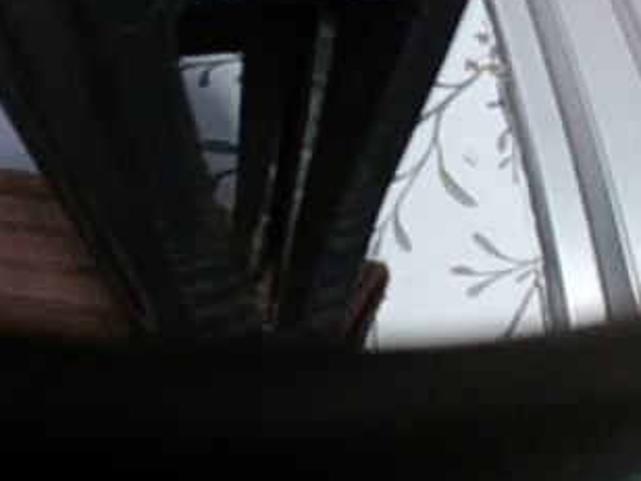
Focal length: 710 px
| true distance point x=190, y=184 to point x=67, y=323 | 4.9 cm |
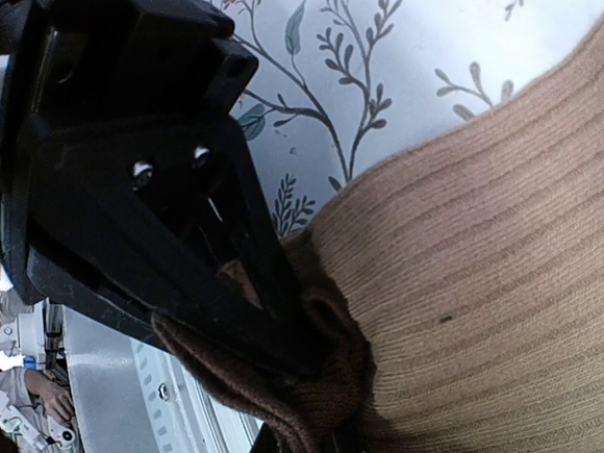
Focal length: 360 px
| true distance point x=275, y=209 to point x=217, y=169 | 2.9 cm |
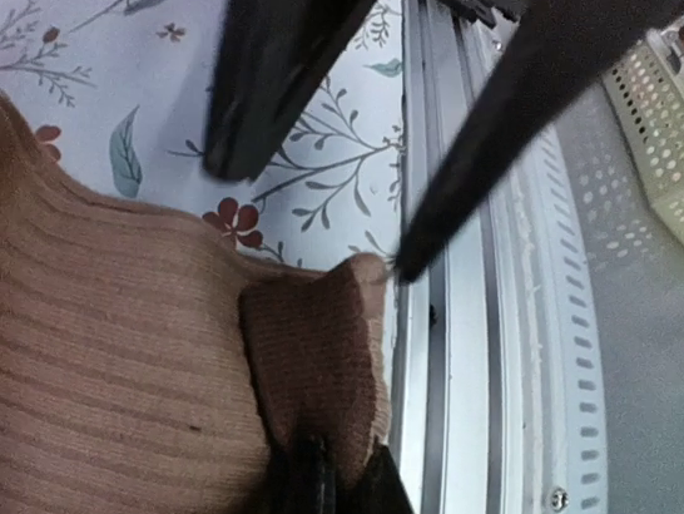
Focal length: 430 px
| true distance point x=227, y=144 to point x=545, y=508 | 16.5 cm |
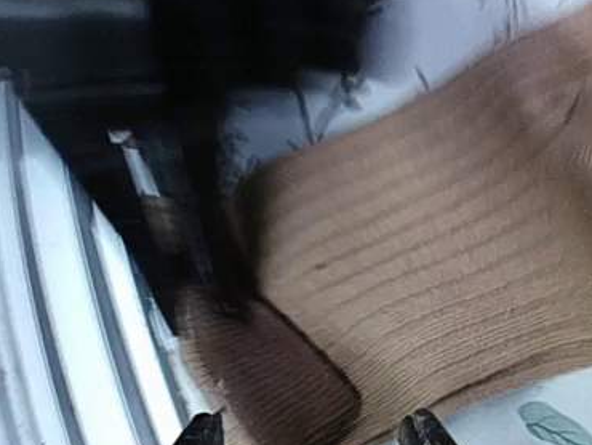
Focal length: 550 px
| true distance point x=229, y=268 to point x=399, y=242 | 4.3 cm |
